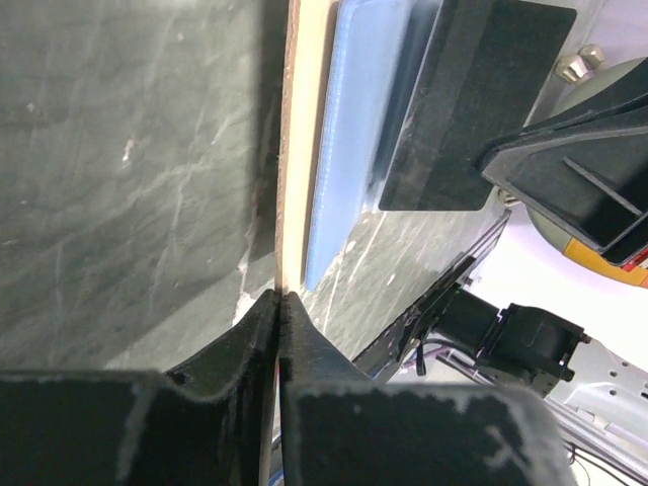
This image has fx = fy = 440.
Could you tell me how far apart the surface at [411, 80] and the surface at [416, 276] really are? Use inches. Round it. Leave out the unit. 11
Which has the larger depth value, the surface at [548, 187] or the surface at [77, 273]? surface at [548, 187]
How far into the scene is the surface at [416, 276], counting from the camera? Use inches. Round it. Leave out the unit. 16
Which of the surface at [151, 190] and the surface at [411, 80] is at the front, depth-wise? surface at [151, 190]
